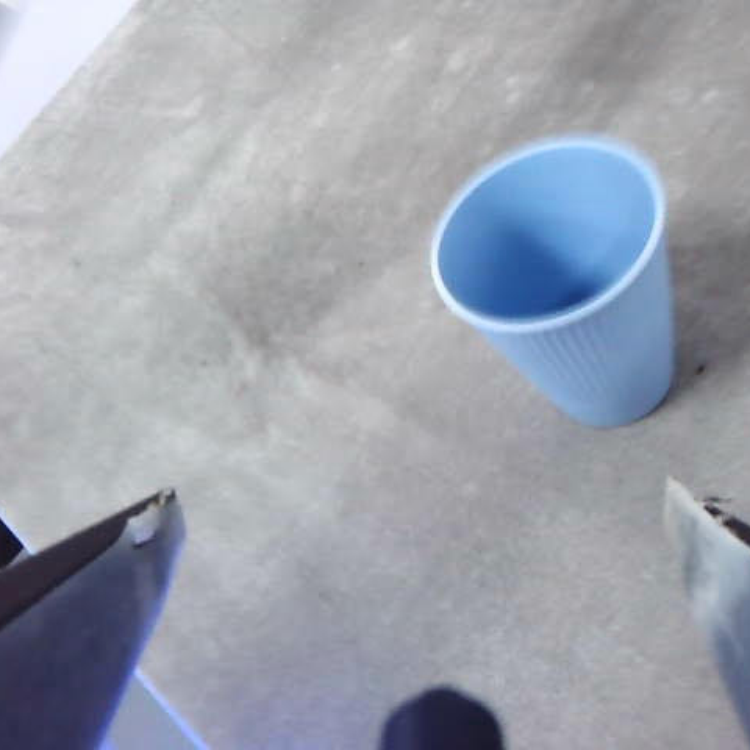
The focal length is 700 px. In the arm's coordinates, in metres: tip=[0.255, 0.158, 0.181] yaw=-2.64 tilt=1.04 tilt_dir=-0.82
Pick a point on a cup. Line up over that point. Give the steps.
Cup: at (567, 274)
Where the gripper would land: (602, 690)
Gap right in the picture ≈ 0.015 m (measured in the arm's xy plane; from this camera angle, the point appears left of the landing spot)
Gap up in the picture ≈ 0.163 m
Picture right, in the arm's axes = (cos(yaw), sin(yaw)) = (cos(-2.64), sin(-2.64)) = (-0.877, -0.481)
Picture up, in the arm's axes = (-sin(yaw), cos(yaw)) = (0.481, -0.877)
Move = gap right × picture right + gap up × picture up = 0.015 × (-0.877, -0.481) + 0.163 × (0.481, -0.877) = (0.065, -0.150) m
Target = tip + move = (0.255, 0.158) + (0.065, -0.150) = (0.320, 0.008) m
Length of the move = √(0.065² + (-0.150)²) = 0.163 m
Lined up before the move (within 0.02 m)? 0.163 ≥ 0.02, so no
